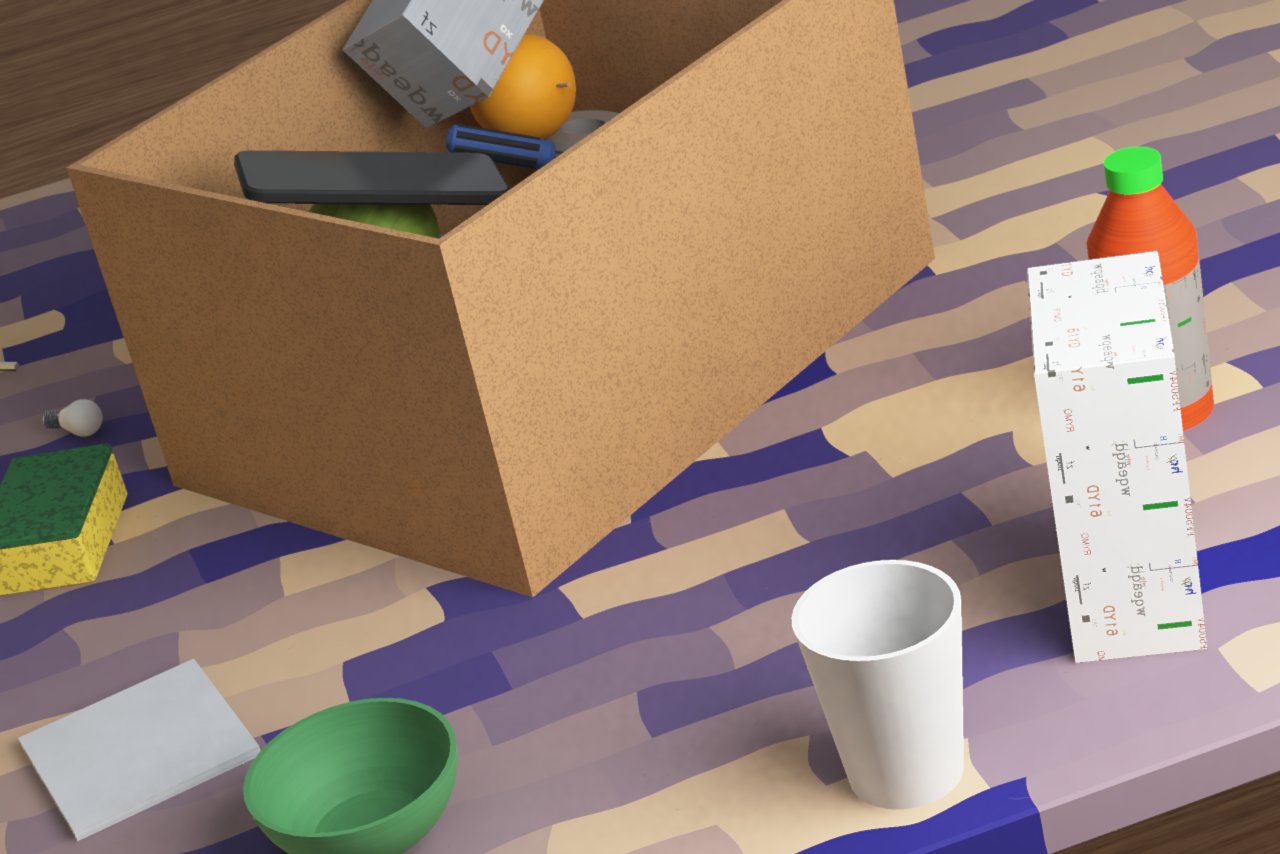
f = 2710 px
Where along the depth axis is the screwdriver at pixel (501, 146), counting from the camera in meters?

1.68 m

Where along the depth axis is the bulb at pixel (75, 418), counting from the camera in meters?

1.73 m

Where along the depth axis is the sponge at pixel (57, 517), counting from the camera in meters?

1.58 m

